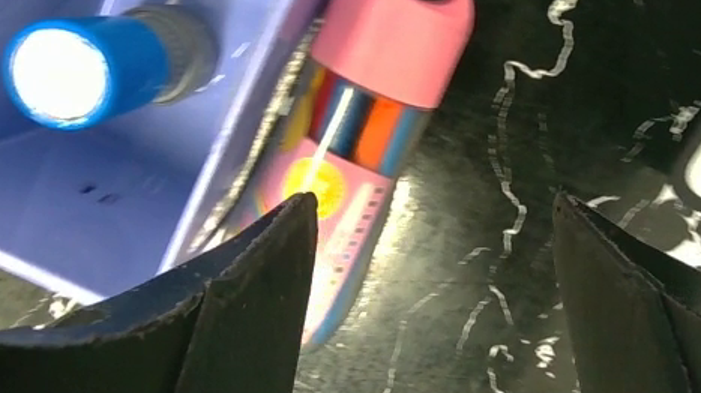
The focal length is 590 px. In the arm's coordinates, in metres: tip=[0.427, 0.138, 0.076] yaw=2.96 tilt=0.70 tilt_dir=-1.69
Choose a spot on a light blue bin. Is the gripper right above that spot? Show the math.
Light blue bin: at (90, 210)
Where the gripper would land: (442, 156)
Gap right in the image: about -0.102 m
Gap up in the image: about -0.006 m
Image right, in the arm's axes = (cos(yaw), sin(yaw)) = (cos(2.96), sin(2.96)) = (-0.984, 0.181)
Image up, in the arm's axes = (-sin(yaw), cos(yaw)) = (-0.181, -0.984)
Move = gap right * image right + gap up * image up = -0.102 * (-0.984, 0.181) + (-0.006) * (-0.181, -0.984) = (0.101, -0.013) m
Target = tip + move = (0.427, 0.138) + (0.101, -0.013) = (0.528, 0.125) m
Length of the move = sqrt(0.101^2 + (-0.013)^2) = 0.102 m
Lined up (within 0.02 m)? 0.102 >= 0.02, so no
